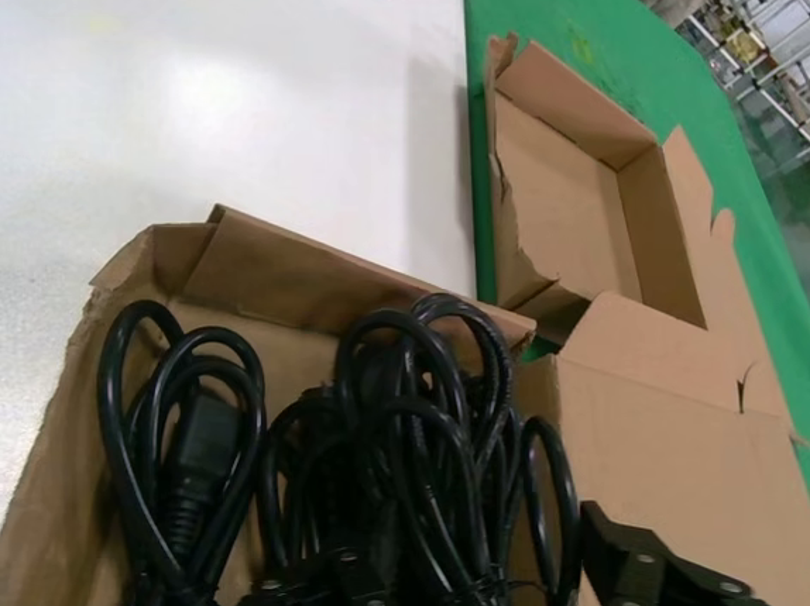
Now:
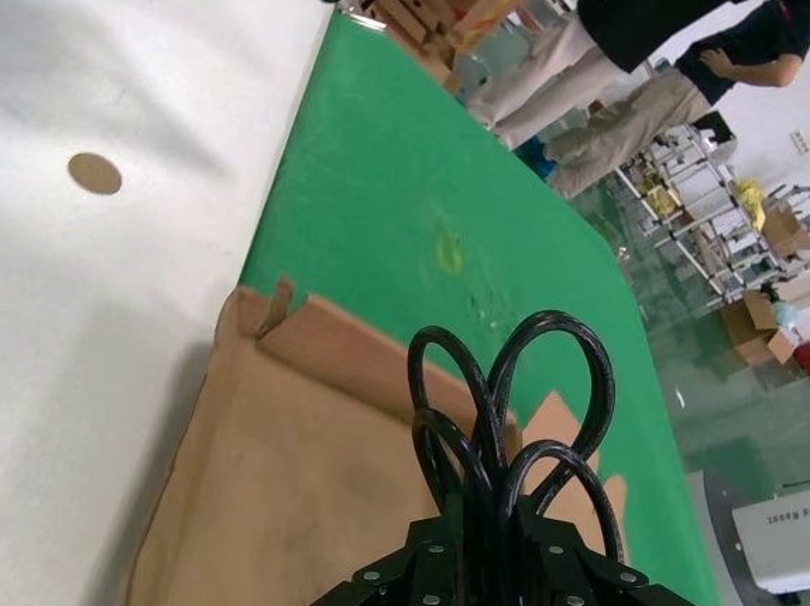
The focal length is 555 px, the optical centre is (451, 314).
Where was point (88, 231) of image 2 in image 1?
[389, 18]
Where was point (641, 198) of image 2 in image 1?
[719, 46]
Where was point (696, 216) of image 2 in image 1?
[782, 59]
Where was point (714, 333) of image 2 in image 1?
[806, 185]
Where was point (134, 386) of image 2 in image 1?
[439, 102]
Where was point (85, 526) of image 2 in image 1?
[444, 162]
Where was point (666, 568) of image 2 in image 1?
[770, 283]
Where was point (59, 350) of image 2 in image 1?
[402, 78]
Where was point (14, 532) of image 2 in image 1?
[419, 157]
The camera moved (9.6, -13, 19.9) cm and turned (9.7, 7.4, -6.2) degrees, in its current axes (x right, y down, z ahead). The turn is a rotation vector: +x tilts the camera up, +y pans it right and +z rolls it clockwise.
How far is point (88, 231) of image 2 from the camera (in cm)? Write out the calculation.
Same point in image 1: (389, 18)
Lens distortion: small
Corrected for the turn = (389, 18) rotated by (-9.7, -7.4, 6.2) degrees = (348, 117)
Shift in x = 348 - 88 = 260 px
Pixels from centre = 348 - 451 = -103 px
Depth = (focal length × move right - pixels from centre × move ahead) / shift = (555 × 9.6 - (-103) × 19.9) / 260 = (5328 - (-2049.7)) / 260 = 7377.7 / 260 = 28.4 cm
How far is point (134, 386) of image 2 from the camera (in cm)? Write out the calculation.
Same point in image 1: (439, 102)
Lens distortion: small
Corrected for the turn = (439, 102) rotated by (-9.7, -7.4, 6.2) degrees = (386, 199)
Shift in x = 386 - 134 = 252 px
Pixels from centre = 386 - 451 = -65 px
Depth = (focal length × move right - pixels from centre × move ahead) / shift = (555 × 9.6 - (-65) × 19.9) / 252 = (5328 - (-1293.5)) / 252 = 6621.5 / 252 = 26.3 cm
